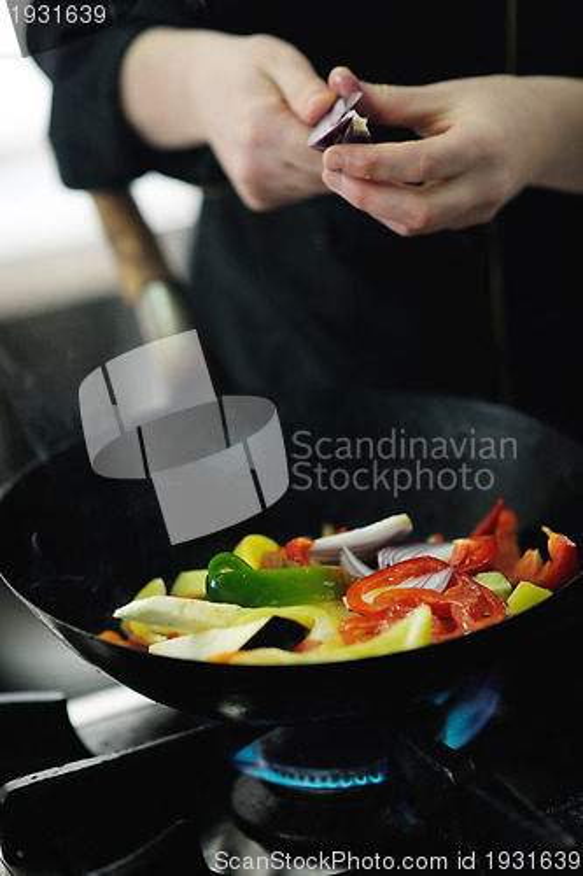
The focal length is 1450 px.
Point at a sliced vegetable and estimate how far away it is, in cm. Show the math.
Location: (349, 652)
Opposite edges: (226, 661), (429, 631)
Size in the image = √((429 - 226)² + (661 - 631)²) = 205 px
Actual size ≈ 10.0 cm
Distance from the camera = focal length · actual size / size in the image = 1450 · 10.0 / 205 = 70.7 cm
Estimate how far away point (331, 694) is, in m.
0.692
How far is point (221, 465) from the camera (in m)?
0.825
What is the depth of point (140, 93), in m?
0.923
